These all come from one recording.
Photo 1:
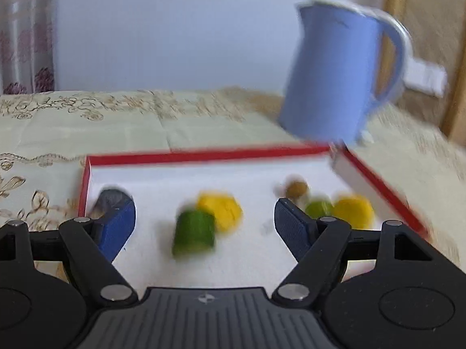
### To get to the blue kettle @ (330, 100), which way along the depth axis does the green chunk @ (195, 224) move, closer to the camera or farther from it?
farther

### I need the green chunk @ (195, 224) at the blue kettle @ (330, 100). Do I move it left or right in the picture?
right

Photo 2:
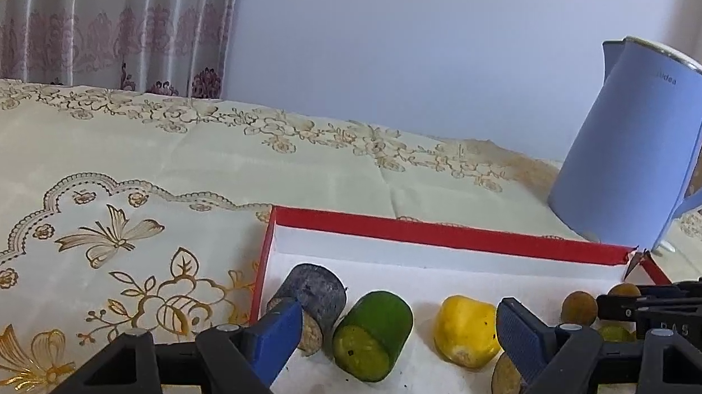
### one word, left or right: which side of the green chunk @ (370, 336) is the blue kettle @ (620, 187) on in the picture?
right

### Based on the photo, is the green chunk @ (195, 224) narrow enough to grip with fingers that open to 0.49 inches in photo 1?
nope

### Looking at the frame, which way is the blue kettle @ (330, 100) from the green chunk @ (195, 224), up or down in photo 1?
up

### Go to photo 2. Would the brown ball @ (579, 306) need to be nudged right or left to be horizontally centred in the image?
left

